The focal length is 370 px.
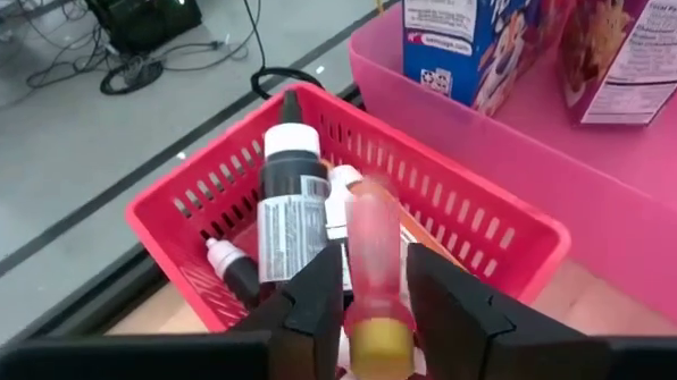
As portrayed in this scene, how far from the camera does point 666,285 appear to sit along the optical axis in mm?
142

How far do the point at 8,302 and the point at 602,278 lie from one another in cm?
157.5

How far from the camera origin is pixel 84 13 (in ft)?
6.886

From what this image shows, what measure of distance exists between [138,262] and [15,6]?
2.550m

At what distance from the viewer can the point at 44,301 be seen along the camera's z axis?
1145 millimetres

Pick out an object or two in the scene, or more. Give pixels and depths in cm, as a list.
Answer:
- red basket (506, 229): 14.5 cm
- pinkish bottle (370, 267): 9.5 cm

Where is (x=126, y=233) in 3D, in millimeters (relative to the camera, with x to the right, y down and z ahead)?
(-730, 149, 1257)

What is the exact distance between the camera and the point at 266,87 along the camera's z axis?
150.0 centimetres

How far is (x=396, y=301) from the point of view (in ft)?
0.302

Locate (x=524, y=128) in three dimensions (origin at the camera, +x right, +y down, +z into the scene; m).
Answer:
(0.118, -0.039, 0.234)

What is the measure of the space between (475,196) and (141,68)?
2.087 meters

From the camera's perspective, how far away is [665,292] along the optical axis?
0.477ft

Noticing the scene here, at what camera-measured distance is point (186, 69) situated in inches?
71.28

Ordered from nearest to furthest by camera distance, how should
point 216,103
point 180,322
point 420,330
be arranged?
point 420,330, point 180,322, point 216,103

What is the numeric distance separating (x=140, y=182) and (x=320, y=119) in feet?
4.623

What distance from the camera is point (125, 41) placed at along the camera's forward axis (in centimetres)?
185.8

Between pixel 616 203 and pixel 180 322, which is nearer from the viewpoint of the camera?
pixel 616 203

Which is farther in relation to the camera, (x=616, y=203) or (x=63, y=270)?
(x=63, y=270)
